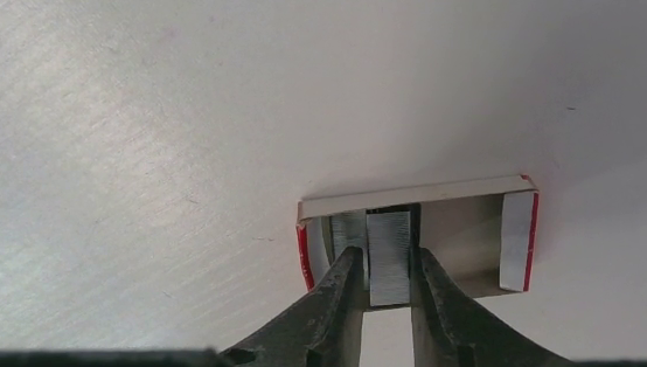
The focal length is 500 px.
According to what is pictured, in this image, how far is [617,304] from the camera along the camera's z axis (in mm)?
166

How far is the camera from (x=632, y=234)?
5.96 inches

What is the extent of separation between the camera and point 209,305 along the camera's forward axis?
0.550 ft

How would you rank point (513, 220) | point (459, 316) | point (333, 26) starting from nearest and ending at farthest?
point (459, 316) → point (333, 26) → point (513, 220)

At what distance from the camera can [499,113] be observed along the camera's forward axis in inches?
5.23

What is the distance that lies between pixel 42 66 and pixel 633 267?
0.183m

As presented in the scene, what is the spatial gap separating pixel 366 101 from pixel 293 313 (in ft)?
0.201

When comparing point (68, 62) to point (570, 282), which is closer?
point (68, 62)

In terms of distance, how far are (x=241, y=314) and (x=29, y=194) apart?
2.74 inches

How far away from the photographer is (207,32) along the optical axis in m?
0.125

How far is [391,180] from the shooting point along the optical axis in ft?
0.471

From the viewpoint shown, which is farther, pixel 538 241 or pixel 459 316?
pixel 538 241

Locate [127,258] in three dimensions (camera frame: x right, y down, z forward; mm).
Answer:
(-58, 23, 159)

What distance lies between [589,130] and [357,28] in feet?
0.234

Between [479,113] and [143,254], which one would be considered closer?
[479,113]

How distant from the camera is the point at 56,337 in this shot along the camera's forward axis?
0.573ft

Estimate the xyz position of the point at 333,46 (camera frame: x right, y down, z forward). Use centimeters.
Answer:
(0.3, -3.4, 12.5)

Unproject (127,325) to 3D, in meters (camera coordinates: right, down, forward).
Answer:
(-0.063, 0.046, 0.172)

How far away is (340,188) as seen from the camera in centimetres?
14.5

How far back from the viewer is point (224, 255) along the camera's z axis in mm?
157

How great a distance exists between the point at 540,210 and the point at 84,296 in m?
0.144

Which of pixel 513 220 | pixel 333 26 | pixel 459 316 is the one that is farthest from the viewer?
pixel 513 220

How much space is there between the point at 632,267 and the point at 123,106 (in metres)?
0.164
